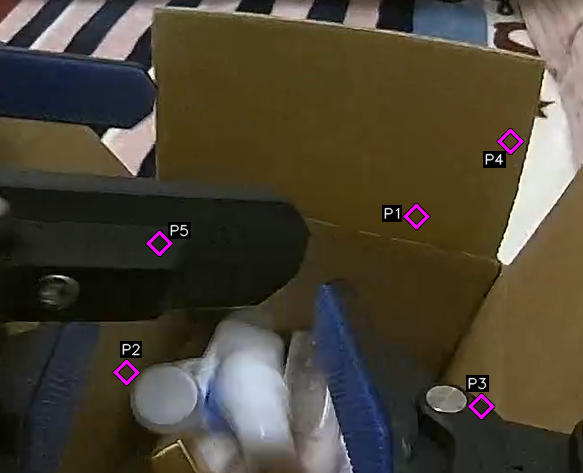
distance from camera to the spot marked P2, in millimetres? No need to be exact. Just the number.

225

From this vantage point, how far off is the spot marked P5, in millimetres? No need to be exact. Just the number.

68

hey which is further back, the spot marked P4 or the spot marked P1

spot marked P1

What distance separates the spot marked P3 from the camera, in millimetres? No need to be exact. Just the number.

85

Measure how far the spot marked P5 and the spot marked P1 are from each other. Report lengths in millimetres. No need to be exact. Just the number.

133

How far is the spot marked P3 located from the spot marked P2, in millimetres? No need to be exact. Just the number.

175

